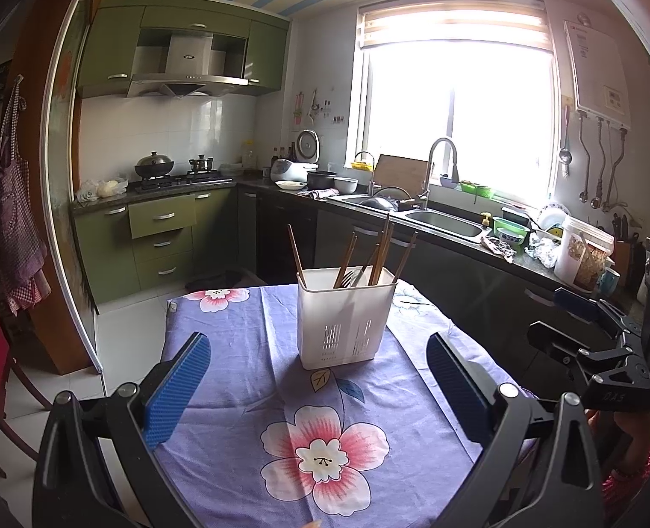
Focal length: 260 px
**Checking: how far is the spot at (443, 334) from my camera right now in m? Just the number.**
0.51

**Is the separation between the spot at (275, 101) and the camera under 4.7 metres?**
yes

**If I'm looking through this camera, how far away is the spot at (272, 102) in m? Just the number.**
2.08

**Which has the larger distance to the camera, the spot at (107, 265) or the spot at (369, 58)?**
spot at (369, 58)

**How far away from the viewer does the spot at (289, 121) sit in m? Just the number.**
2.07

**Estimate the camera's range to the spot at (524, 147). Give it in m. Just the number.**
1.07

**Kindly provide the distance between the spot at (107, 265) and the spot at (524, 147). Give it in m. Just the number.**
2.69

